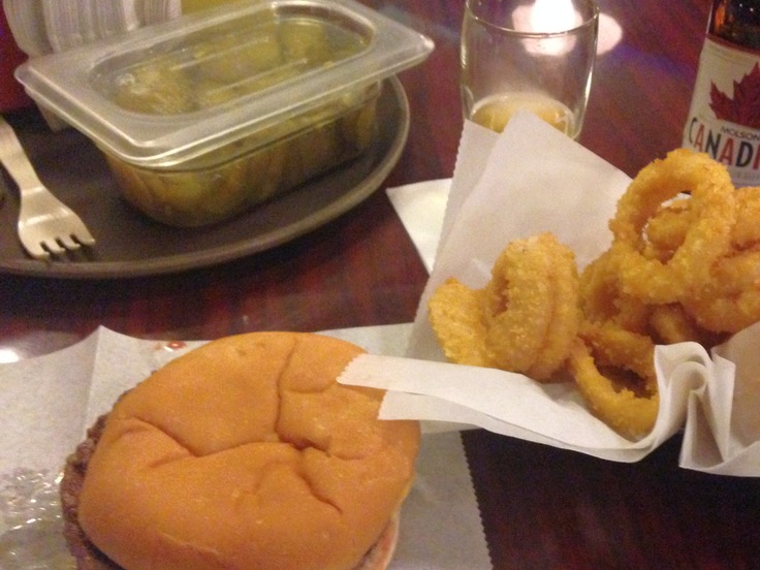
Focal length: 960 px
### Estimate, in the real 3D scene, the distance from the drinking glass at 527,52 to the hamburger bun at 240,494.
24.4 cm

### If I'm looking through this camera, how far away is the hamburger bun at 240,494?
27.6 cm

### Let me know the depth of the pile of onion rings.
31.0 cm

